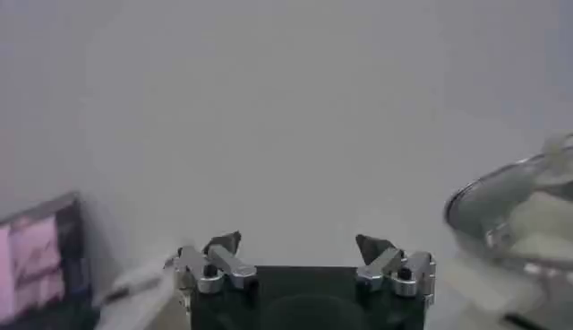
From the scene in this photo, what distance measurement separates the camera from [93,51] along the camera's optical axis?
46.3 cm

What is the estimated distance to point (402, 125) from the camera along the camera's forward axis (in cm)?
44.3

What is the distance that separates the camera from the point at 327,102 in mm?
446

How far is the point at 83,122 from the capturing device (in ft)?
1.591

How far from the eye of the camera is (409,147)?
1.472 feet

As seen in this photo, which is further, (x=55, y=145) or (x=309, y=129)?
(x=55, y=145)

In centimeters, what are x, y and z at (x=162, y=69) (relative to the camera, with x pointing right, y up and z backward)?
(-19.5, 15.5, -45.9)

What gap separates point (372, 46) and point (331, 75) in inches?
2.80

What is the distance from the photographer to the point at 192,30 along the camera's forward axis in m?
0.446

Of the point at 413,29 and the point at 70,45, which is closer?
the point at 413,29

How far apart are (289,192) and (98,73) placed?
1.181 ft

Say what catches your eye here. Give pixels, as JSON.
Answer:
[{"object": "steamer", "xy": [512, 199]}]

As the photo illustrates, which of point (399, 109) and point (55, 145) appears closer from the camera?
point (399, 109)

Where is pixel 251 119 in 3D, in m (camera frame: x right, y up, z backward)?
(-0.056, 0.076, -0.461)

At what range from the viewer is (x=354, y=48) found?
0.432 m

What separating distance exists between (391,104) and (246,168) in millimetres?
243

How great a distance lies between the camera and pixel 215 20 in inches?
17.31

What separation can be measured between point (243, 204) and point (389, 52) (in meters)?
0.322
